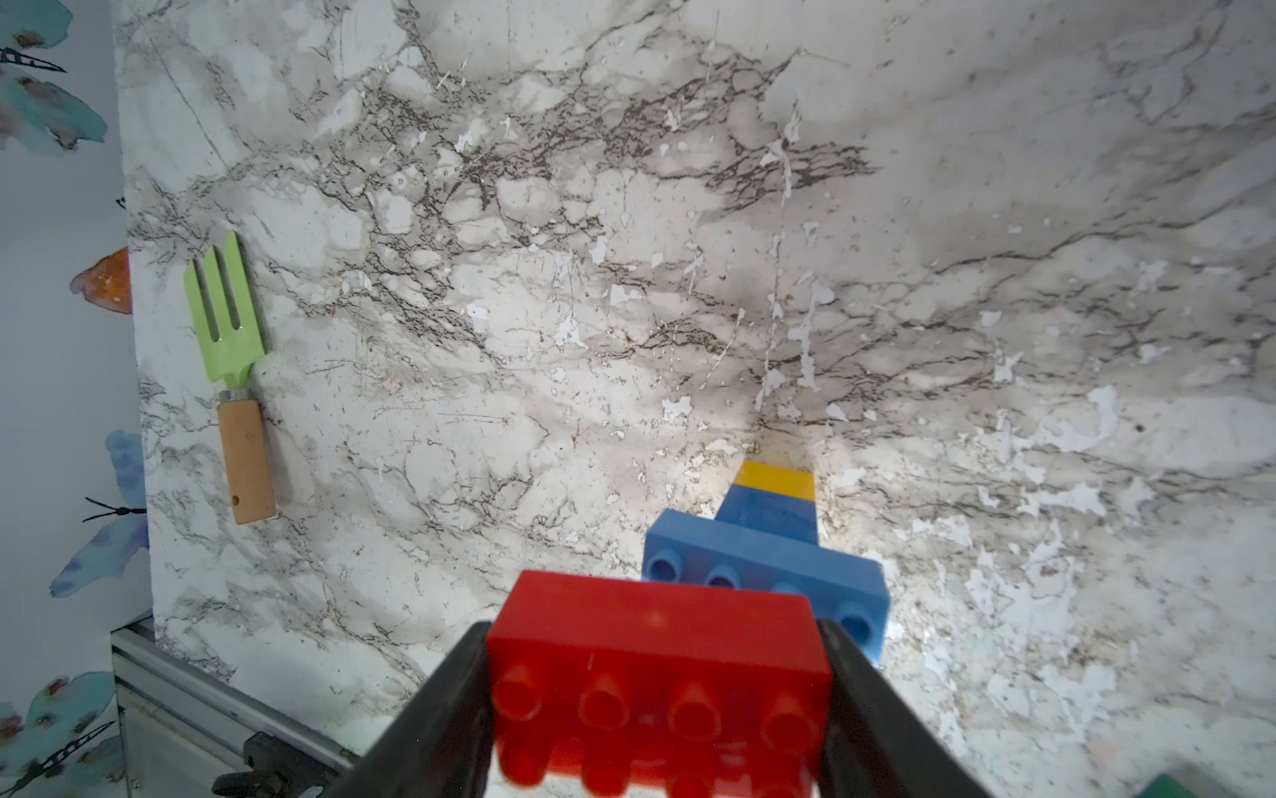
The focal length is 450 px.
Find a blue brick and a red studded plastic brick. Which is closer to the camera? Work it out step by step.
Blue brick: at (698, 550), depth ≈ 10.8 cm
Red studded plastic brick: at (658, 685), depth ≈ 7.1 cm
Depths: 7.1 < 10.8
Answer: red studded plastic brick
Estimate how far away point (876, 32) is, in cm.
17.9
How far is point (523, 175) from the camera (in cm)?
23.8
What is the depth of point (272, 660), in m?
0.356
